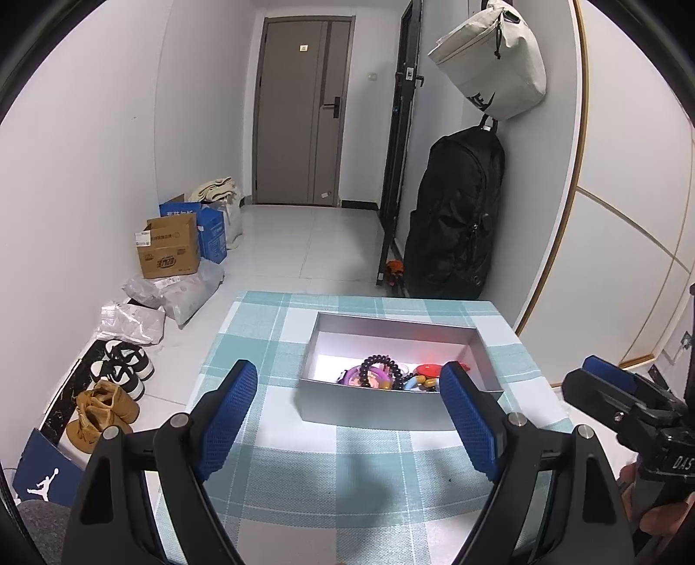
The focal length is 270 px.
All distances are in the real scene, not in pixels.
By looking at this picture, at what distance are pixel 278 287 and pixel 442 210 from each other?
88.2 centimetres

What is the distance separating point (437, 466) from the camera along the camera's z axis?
0.648 feet

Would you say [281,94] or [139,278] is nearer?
[139,278]

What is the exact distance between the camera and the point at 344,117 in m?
2.014

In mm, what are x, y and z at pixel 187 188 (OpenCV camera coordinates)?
(-948, -644, 1301)

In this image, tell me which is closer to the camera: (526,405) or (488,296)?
(526,405)

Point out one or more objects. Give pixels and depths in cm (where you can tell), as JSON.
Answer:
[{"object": "white bag", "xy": [495, 57]}, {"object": "dark bead bracelet", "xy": [384, 360]}, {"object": "purple ring", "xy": [350, 375]}, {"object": "teal checked tablecloth", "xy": [348, 474], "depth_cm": 19.0}, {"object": "silver open box", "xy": [369, 407], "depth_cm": 21.3}, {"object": "black backpack", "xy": [456, 217], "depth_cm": 50.4}]

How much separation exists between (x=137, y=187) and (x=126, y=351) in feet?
2.309

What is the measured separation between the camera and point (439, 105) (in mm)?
839

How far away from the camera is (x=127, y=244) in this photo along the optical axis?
833 millimetres

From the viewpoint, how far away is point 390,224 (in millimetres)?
1137

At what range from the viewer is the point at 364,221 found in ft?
7.181

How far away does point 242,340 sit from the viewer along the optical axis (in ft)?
1.042

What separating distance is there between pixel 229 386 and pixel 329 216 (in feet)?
7.423

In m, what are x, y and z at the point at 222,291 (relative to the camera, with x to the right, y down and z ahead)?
(-0.574, -0.023, 1.141)

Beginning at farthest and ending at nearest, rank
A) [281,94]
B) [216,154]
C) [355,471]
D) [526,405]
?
[281,94]
[216,154]
[526,405]
[355,471]

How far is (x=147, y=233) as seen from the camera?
0.838m

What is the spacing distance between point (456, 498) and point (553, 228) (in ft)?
1.460
